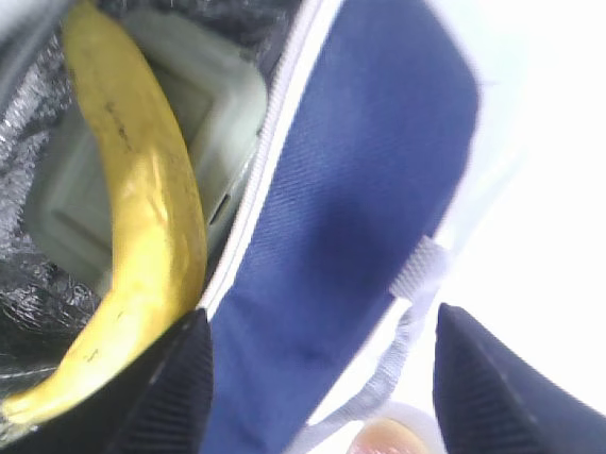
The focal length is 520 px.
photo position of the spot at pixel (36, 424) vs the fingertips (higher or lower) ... Lower.
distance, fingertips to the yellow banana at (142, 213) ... 134 millimetres.
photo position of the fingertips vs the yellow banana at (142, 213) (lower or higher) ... Lower.
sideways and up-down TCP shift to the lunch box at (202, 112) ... Left 56 millimetres, up 21 millimetres.
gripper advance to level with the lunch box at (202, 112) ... 168 millimetres.
